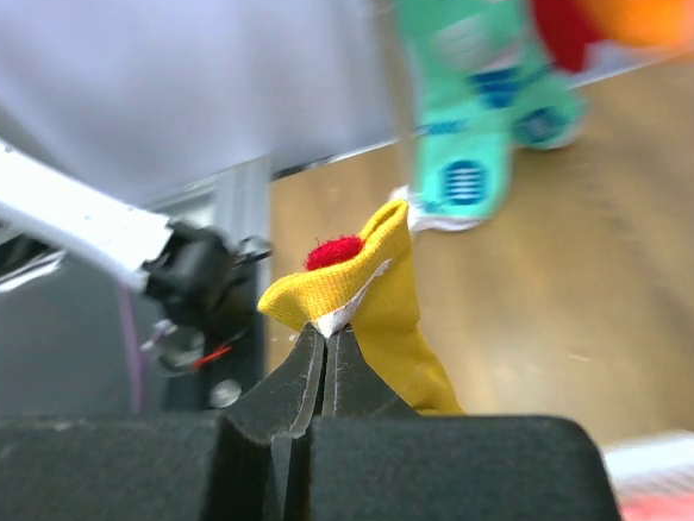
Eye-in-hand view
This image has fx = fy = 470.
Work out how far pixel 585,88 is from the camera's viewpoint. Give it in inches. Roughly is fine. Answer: 24 in.
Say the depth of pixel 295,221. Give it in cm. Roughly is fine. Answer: 62 cm.
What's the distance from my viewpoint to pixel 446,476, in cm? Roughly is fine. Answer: 3 cm.
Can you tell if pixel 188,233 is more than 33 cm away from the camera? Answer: Yes.
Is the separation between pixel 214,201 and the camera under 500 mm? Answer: No.
